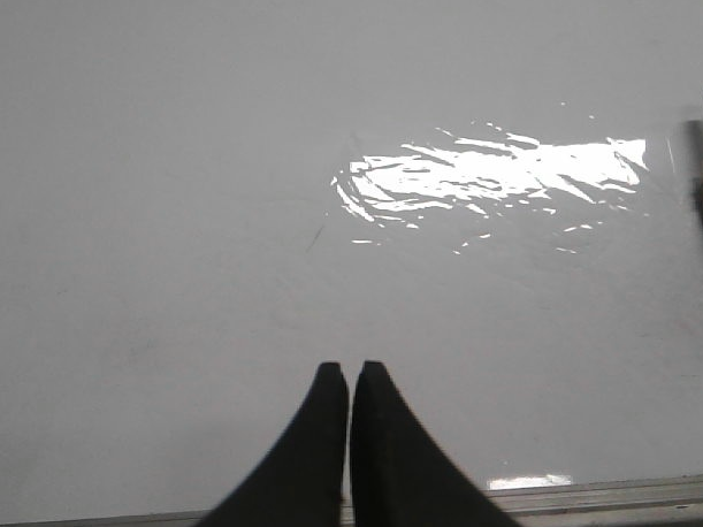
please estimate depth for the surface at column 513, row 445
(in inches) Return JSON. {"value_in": 10.5}
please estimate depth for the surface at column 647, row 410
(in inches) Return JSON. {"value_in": 10.7}
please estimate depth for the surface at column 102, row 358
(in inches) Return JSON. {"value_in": 10.6}
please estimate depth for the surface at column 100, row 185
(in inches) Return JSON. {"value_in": 11.9}
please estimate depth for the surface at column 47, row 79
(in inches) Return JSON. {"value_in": 12.7}
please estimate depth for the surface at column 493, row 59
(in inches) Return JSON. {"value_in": 13.4}
